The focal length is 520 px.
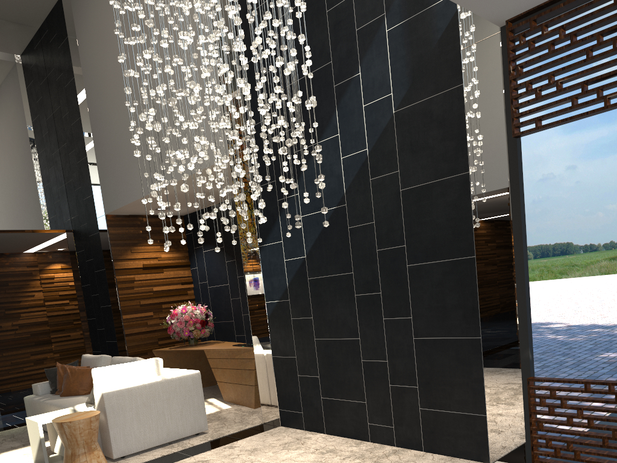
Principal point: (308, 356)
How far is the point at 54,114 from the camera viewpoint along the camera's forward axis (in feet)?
27.4

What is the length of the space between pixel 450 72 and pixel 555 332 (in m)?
1.85

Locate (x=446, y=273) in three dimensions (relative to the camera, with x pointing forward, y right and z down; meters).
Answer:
(3.72, 0.99, -0.59)

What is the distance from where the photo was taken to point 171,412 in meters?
5.17

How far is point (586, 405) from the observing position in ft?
10.4

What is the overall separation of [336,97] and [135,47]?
349 cm

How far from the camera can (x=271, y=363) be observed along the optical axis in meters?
5.36

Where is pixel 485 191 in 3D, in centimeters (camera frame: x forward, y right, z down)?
(341, 116, -108)

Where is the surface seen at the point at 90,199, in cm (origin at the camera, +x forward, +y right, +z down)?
(791, -332, -239)

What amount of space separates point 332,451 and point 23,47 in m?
8.16

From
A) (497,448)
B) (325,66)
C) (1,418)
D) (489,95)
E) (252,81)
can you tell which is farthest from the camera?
(1,418)

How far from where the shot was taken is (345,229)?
4.34 m

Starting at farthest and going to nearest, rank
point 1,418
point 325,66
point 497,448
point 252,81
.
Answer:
point 1,418 → point 252,81 → point 325,66 → point 497,448

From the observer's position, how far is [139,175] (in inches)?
264

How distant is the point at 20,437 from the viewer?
6.25 meters

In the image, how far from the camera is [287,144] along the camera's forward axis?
10.2 feet

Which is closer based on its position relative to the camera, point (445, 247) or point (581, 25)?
point (581, 25)

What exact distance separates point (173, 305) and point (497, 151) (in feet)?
20.1

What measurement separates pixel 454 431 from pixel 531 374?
788mm

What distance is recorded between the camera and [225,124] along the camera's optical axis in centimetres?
315

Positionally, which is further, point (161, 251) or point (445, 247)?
point (161, 251)

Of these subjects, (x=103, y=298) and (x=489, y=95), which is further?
(x=103, y=298)

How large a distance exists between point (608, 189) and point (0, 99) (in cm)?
861
